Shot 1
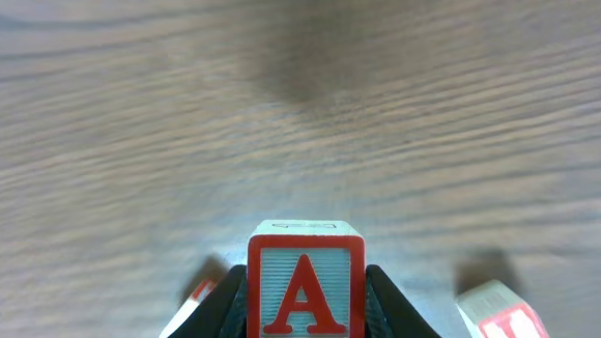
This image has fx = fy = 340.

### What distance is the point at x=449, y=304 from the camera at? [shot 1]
8 inches

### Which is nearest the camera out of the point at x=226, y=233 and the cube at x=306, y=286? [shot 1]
the cube at x=306, y=286

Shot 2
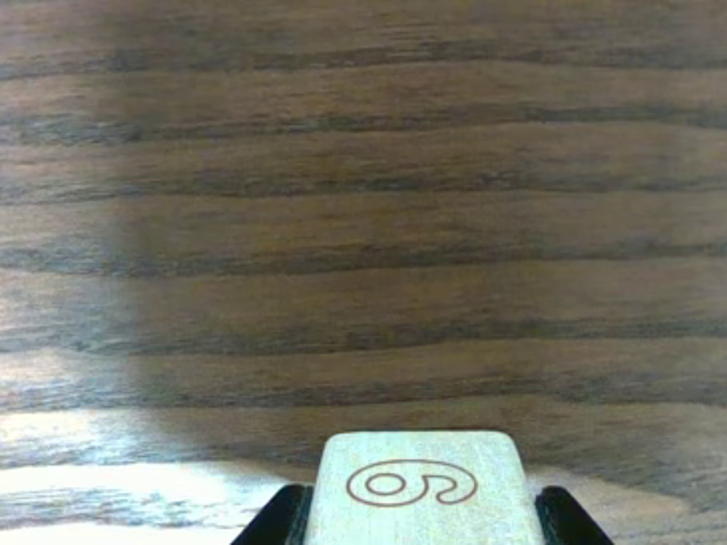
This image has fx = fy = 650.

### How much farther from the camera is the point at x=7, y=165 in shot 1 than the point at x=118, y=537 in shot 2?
4 inches

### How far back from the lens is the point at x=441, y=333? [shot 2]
4 inches

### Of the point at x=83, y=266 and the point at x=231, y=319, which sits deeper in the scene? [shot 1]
the point at x=83, y=266

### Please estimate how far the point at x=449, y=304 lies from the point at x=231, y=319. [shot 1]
7 inches

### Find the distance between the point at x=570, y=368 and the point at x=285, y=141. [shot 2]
2 inches

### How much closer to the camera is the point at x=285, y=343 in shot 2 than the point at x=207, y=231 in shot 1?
4 inches

